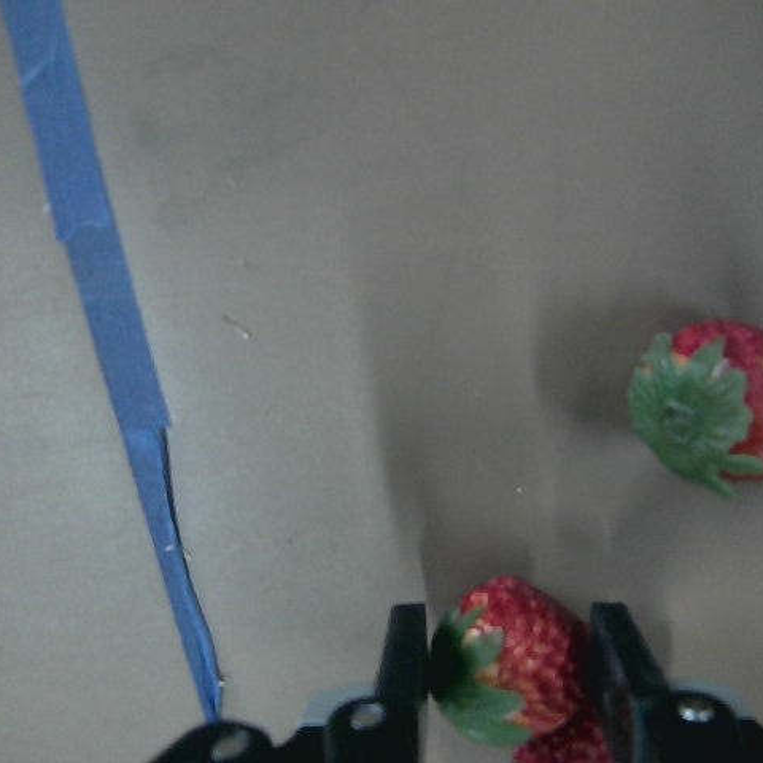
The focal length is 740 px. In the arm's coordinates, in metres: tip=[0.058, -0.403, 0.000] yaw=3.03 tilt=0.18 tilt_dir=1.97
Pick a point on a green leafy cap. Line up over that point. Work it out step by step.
Green leafy cap: at (457, 674)
Going straight down, the gripper lands at: (508, 649)
Offset right in the image ≈ -0.013 m
Offset up in the image ≈ 0.007 m (measured in the arm's xy plane; from this camera angle, the point appears below the landing spot)
Image right, in the arm's axes = (cos(yaw), sin(yaw)) = (cos(3.03), sin(3.03)) = (-0.994, 0.111)
Image up, in the arm's axes = (-sin(yaw), cos(yaw)) = (-0.111, -0.994)
Move = offset right × image right + offset up × image up = -0.013 × (-0.994, 0.111) + 0.007 × (-0.111, -0.994) = (0.012, -0.008) m
Target = tip + move = (0.058, -0.403) + (0.012, -0.008) = (0.070, -0.411) m
Length of the move = √(0.012² + (-0.008)²) = 0.014 m
Lined up before the move (within 0.02 m)? 0.014 < 0.02, so yes
